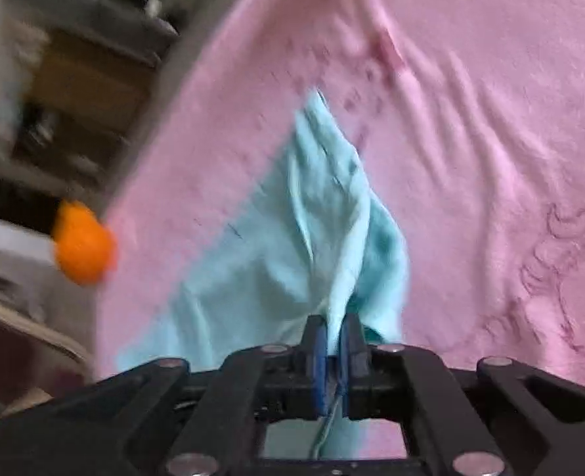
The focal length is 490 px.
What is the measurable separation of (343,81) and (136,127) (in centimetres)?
231.7

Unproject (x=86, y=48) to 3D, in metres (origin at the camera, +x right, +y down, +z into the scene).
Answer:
(-1.055, -0.924, 2.172)

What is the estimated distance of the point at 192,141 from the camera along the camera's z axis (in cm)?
56.5

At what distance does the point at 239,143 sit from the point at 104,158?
2.379 m

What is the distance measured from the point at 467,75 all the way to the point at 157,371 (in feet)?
0.761

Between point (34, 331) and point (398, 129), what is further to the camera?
point (34, 331)

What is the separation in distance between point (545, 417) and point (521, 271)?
0.478 feet

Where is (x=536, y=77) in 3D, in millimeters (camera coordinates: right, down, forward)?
(119, -79, 210)

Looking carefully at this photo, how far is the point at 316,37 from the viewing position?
0.395 meters

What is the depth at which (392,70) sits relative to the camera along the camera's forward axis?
0.301 m

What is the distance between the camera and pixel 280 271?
30.2 centimetres

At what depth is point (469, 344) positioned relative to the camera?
207 mm

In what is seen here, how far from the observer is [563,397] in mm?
72

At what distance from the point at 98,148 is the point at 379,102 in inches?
99.41

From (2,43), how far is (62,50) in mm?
538

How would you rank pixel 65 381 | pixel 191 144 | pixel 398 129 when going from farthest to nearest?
pixel 65 381
pixel 191 144
pixel 398 129

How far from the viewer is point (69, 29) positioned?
2.113 meters

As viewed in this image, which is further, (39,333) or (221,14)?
(221,14)

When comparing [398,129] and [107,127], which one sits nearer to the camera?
[398,129]

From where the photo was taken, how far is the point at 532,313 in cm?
18.6

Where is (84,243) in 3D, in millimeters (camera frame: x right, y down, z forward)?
(-310, 11, 682)

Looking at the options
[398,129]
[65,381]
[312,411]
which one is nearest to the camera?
[312,411]

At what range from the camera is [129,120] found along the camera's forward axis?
2.420m
